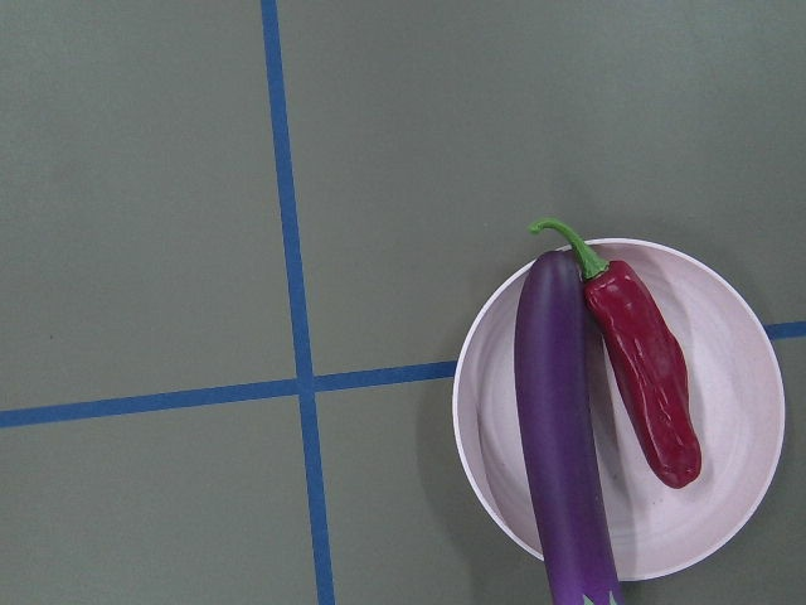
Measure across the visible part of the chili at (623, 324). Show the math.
Physical size ≈ 15.6 cm
Endpoints: (579, 235), (698, 473)
Apparent size = √((698 - 579)² + (473 - 235)²) = 266 px
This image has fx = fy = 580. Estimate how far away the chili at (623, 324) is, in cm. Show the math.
Distance = focal length · physical size / apparent size = 580 · 15.6 / 266 = 34.0 cm
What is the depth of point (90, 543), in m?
0.355
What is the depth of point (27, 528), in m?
0.355
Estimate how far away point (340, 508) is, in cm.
36.3
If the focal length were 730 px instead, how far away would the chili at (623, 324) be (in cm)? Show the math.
Distance = focal length · physical size / apparent size = 730 · 15.6 / 266 = 42.8 cm
